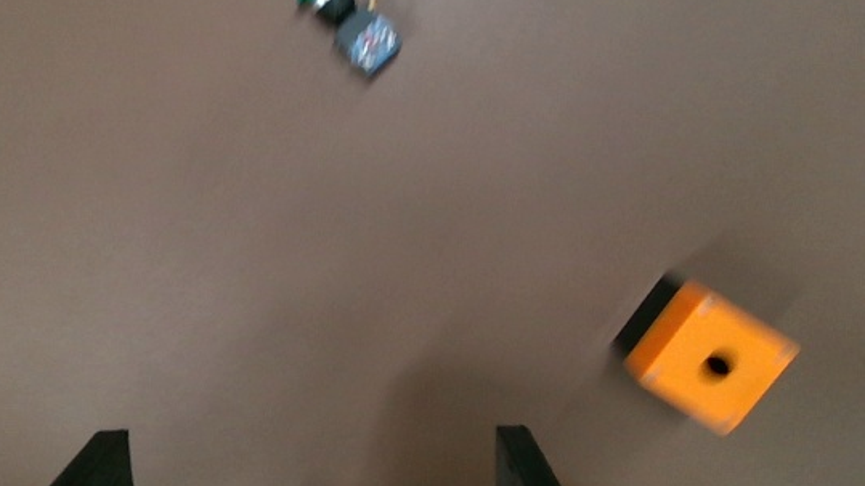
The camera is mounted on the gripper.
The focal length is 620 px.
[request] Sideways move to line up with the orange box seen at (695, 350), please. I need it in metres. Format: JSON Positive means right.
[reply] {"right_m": 0.251}
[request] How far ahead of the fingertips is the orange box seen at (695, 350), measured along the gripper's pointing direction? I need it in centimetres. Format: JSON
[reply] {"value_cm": 25.8}
